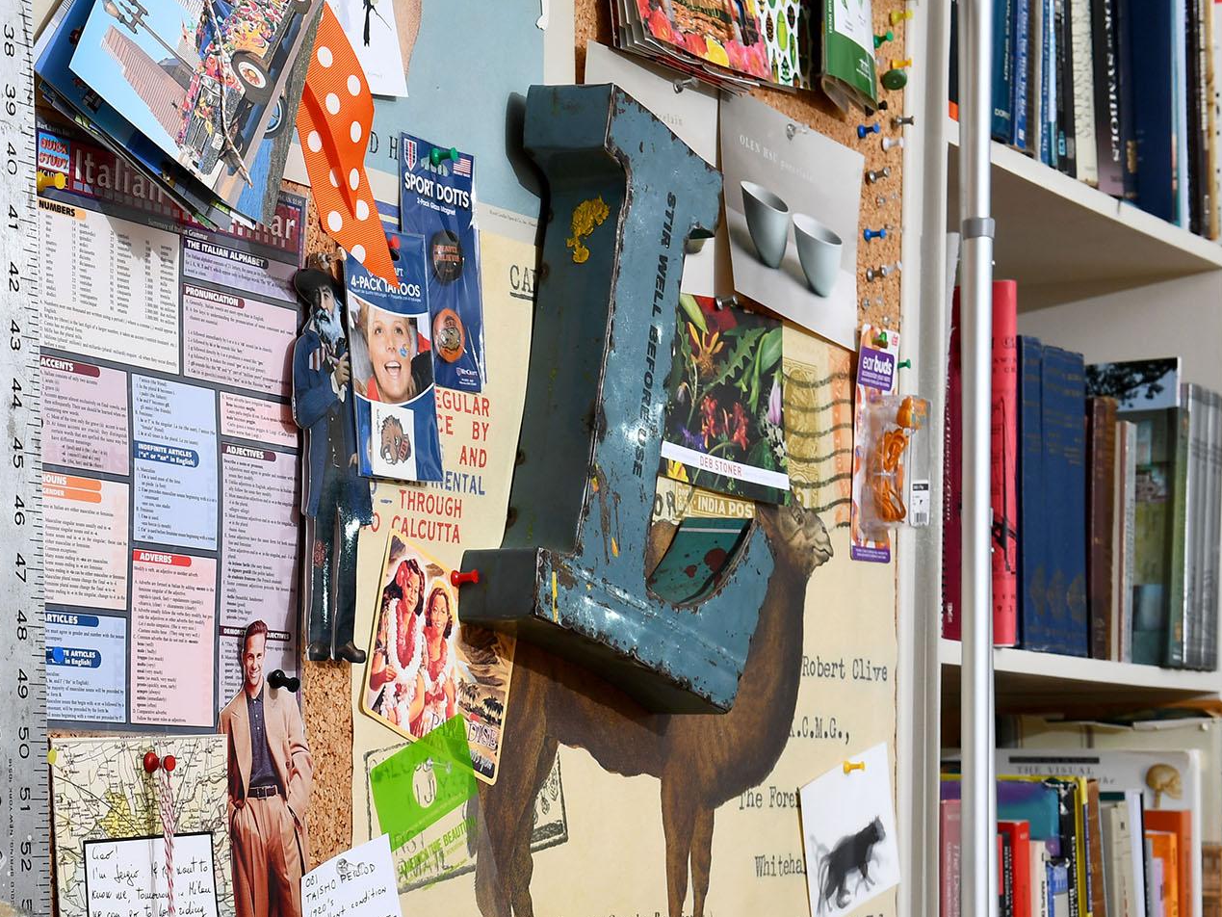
What's the biggest dimension of the rusty metal sign letter?
Options: 10 cm | 20 cm | 14 cm | 28 cm
28 cm
Looking at this picture, how long is the red book seen at (1004,462)?
Options: 6 cm | 11 cm | 23 cm
23 cm
Distance from camera: which is greater, the rusty metal sign letter or the red book seen at (1004,462)?
Options: the rusty metal sign letter | the red book
the red book
